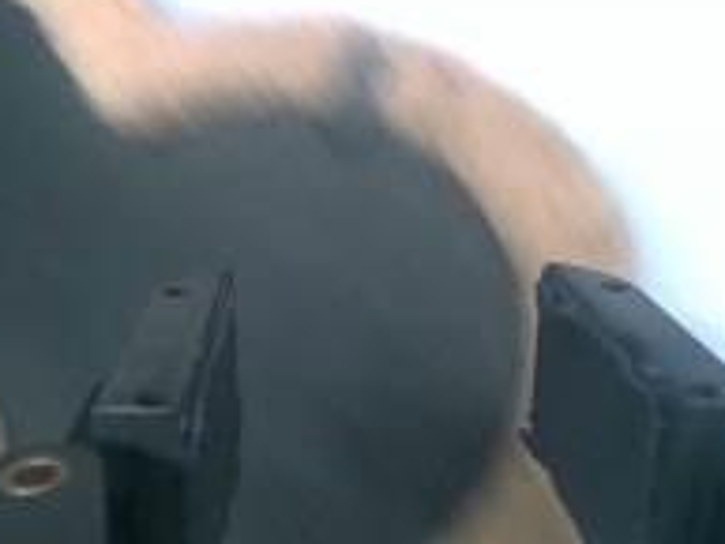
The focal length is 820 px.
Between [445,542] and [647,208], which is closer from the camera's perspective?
[445,542]

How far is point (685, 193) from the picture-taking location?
0.633ft

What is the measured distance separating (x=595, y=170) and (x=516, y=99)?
0.98 inches

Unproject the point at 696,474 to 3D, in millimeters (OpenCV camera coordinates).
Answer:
(30, 18, 75)

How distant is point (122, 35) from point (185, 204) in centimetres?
5.0

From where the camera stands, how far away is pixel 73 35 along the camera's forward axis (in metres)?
0.20

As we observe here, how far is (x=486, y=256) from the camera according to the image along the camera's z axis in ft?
0.59

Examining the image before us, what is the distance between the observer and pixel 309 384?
0.17 meters

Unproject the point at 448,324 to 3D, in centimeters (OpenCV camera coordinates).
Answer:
(1.8, 1.1, 17.6)

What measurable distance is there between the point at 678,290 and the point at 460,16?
0.286 feet

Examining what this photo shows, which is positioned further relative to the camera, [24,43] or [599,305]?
[24,43]

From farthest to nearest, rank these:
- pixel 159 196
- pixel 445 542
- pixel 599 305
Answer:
1. pixel 159 196
2. pixel 445 542
3. pixel 599 305

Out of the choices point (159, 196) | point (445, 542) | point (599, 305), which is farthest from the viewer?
point (159, 196)

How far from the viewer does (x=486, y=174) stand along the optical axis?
18.7 centimetres

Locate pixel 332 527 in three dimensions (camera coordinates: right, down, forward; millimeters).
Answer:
(-6, 50, 160)

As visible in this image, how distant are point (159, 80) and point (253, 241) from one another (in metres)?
0.05

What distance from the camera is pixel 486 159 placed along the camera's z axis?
0.19 metres

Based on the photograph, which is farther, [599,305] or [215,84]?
[215,84]

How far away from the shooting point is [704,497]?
0.248 feet

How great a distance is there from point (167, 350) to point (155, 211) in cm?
11.1

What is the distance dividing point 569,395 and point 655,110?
127mm

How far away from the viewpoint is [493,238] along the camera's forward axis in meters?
0.18

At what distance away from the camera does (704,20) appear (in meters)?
0.21
